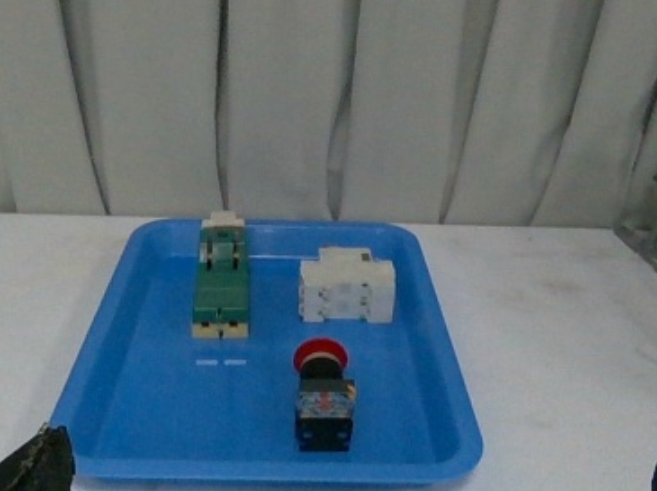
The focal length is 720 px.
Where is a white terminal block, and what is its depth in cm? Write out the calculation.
Pixel: (348, 285)
Edges: (301, 283), (395, 286)
Span in the image = sqrt((395 - 301)^2 + (286 - 283)^2) = 94 px
Physical span: about 7.5 cm
Depth = focal length * physical span / span in the image = 720 * 7.5 / 94 = 57.4 cm
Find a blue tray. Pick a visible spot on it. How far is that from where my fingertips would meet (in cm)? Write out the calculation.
Where the fingertips would meet: at (348, 438), depth: about 10.2 cm
Blue tray: at (161, 403), depth: about 49.8 cm
Ahead = object depth - fingertip depth = 49.8 - 10.2 = 39.6 cm
Right of the fingertips: about -9.5 cm
Down from the fingertips: about 5.9 cm
Straight-line distance = sqrt(ahead^2 + right^2 + down^2) = sqrt(39.6^2 + (-9.5)^2 + 5.9^2) = 41.1 cm
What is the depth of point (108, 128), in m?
0.674
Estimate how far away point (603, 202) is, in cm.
72.3
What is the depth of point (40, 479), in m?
0.089
